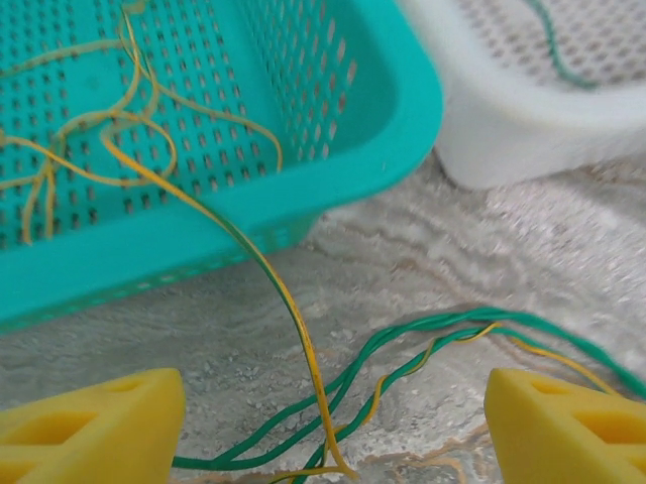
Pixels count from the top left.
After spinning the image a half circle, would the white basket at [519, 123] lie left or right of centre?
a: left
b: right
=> a
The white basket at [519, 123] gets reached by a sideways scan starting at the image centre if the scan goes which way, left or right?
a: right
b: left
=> a
